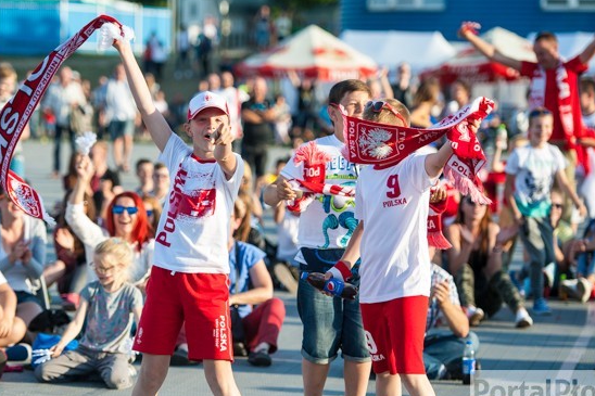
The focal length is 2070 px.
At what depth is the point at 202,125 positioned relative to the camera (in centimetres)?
1013

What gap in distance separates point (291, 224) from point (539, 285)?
2.97 meters

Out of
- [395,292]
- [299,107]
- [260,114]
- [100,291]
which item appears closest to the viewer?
[395,292]

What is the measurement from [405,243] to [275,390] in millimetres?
3890

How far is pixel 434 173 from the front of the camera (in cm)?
947

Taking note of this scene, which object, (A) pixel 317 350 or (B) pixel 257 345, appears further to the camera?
(B) pixel 257 345

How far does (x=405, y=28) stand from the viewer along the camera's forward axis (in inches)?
2568

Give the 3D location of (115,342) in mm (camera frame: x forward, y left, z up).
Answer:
(13653, 1201, -954)

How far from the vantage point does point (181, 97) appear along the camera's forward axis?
69.0m

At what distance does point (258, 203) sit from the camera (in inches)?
960

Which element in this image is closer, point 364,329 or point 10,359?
point 364,329

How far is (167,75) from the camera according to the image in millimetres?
78677

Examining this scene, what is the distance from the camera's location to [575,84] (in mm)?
19516

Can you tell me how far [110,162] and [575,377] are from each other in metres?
30.5

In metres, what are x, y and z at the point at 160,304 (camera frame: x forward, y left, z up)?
(10.10, 0.67, -0.52)

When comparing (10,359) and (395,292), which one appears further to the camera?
(10,359)

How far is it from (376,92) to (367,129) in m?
18.3

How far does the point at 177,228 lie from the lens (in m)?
10.2

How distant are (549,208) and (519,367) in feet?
14.5

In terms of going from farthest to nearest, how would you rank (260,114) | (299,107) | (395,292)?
(299,107)
(260,114)
(395,292)

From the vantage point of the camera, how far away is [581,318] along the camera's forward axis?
18.1 metres

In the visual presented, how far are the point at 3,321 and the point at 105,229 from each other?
8.73ft

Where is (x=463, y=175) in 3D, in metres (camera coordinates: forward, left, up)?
(9.22, -0.74, 0.10)
